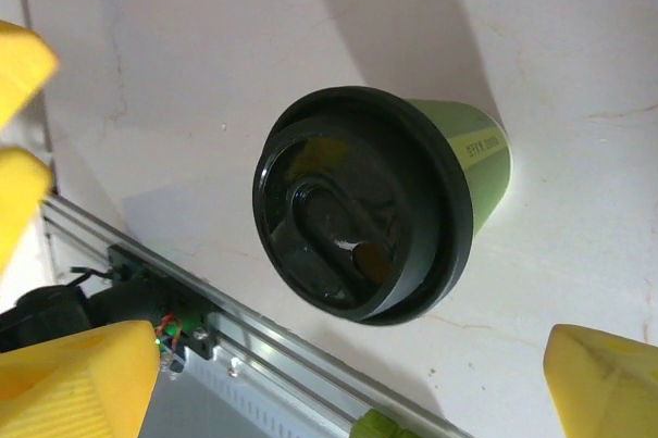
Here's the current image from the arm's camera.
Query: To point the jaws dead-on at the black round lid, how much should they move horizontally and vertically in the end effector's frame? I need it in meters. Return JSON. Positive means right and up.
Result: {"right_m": -0.001, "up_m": 0.002}
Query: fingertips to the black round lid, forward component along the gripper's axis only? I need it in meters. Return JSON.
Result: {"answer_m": 0.055}
